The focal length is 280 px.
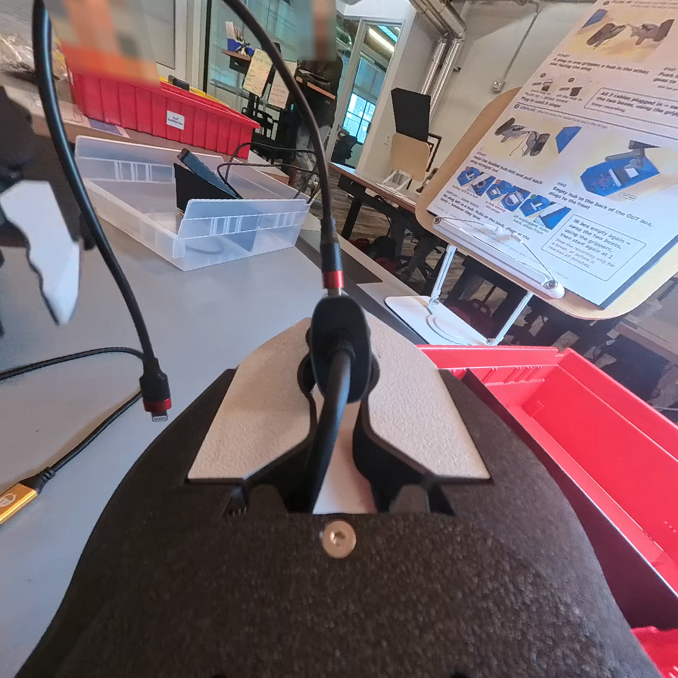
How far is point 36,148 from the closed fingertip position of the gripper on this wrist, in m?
0.233

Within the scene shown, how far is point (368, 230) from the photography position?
3877 mm

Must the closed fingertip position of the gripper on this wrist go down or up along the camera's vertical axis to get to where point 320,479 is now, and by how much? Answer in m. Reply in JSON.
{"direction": "down", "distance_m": 0.043}

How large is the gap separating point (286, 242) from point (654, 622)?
2.012 feet

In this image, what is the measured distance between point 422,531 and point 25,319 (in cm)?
36.5

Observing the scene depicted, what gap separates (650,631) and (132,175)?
0.730 metres

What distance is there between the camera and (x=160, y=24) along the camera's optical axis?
4.597m

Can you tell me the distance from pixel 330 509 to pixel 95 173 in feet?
1.785

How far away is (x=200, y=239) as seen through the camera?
38.4 centimetres

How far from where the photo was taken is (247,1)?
14.708 feet

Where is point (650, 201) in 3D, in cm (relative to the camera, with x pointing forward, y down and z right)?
(32.1, -15.5, 35.2)

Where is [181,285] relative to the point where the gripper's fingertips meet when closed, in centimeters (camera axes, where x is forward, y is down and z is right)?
(22.8, -6.2, -20.5)

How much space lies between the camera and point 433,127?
457.4 centimetres

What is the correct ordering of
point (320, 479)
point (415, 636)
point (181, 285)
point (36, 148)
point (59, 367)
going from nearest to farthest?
1. point (415, 636)
2. point (320, 479)
3. point (36, 148)
4. point (59, 367)
5. point (181, 285)

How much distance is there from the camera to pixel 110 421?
0.682ft

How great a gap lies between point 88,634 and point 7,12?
165.4cm

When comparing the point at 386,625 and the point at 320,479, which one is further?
the point at 320,479

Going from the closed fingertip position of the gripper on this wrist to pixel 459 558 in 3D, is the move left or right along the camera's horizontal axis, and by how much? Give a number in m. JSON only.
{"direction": "right", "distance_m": 0.020}

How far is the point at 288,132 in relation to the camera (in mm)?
3224

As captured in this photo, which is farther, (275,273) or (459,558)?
(275,273)

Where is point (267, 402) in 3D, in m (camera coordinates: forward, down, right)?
(0.082, 0.018, -0.021)

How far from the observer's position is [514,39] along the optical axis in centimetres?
366.2

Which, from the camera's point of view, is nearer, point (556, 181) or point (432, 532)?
point (432, 532)

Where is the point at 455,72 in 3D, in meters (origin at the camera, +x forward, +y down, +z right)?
(4.218, -3.956, 1.731)

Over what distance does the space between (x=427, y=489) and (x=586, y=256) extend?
0.421 metres

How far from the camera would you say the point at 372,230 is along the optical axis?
3950mm

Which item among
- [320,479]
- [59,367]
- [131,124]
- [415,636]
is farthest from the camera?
[131,124]
